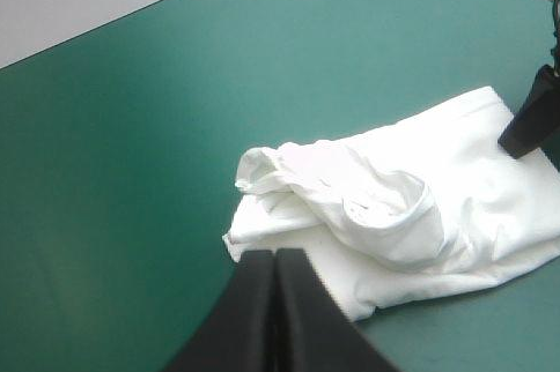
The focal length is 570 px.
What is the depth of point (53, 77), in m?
0.649
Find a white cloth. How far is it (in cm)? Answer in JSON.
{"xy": [399, 243], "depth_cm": 41.8}
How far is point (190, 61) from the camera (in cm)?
62.3
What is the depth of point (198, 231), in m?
0.520
